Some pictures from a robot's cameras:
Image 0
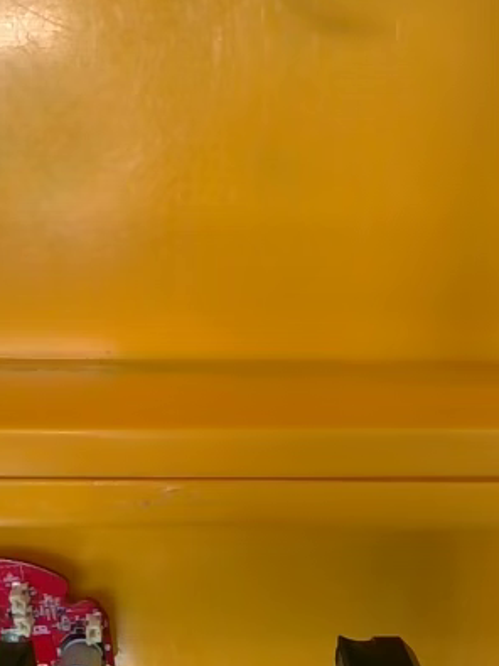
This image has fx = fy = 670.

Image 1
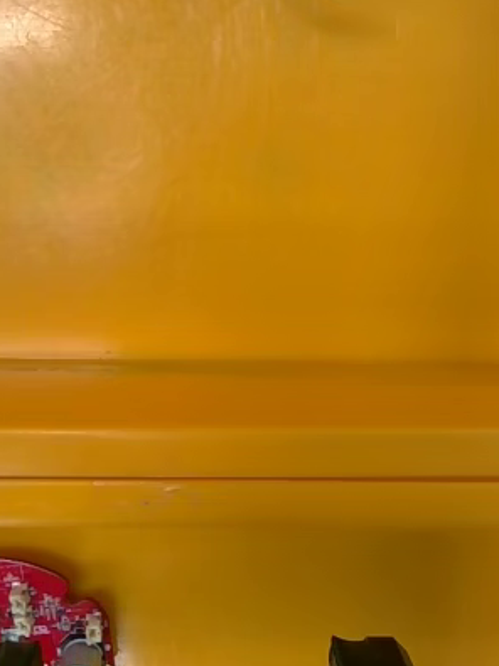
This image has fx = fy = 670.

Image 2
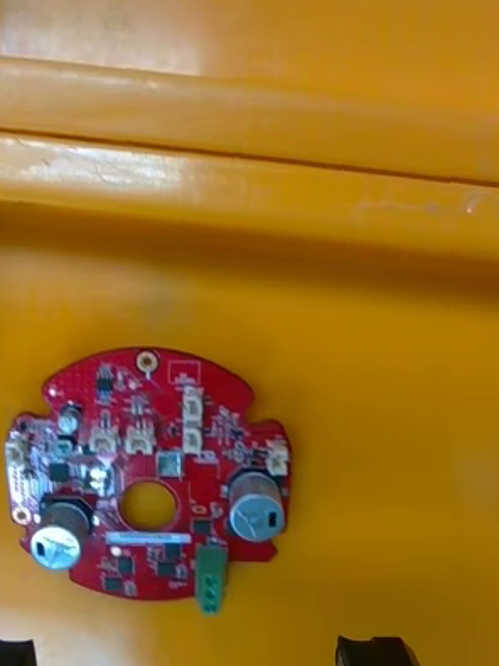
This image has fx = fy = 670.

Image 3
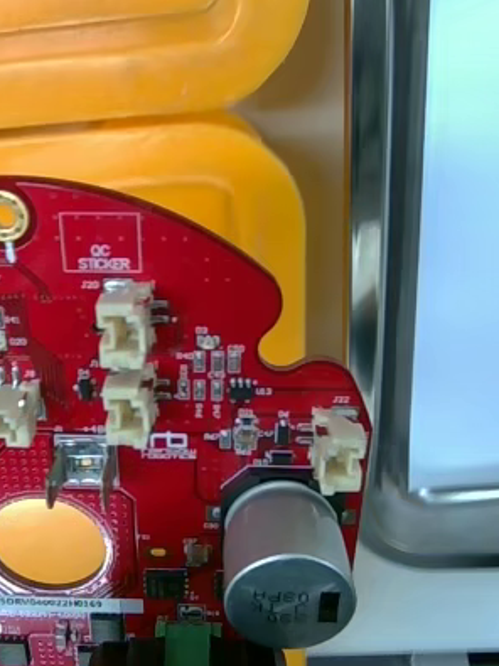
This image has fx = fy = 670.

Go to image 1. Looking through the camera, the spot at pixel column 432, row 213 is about 25 centimetres away.
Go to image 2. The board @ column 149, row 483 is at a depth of 21 centimetres.
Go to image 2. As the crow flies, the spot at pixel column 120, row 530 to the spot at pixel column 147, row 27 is 16 centimetres.
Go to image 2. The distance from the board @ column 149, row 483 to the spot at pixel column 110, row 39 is 14 centimetres.
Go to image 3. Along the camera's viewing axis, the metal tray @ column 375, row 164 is 20 centimetres out.
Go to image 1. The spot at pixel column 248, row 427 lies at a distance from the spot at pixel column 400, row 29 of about 15 centimetres.
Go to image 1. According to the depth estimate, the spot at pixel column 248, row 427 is 19 centimetres from the camera.
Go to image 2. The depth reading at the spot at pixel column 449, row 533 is 23 centimetres.
